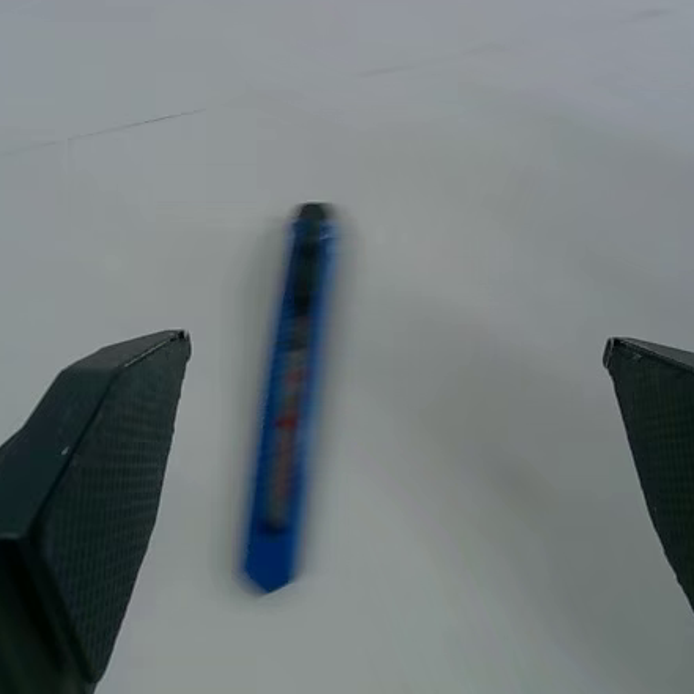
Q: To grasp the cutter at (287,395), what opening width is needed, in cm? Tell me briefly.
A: I'd say 1.6cm.
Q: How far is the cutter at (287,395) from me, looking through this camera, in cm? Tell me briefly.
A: It's about 18.6cm away.
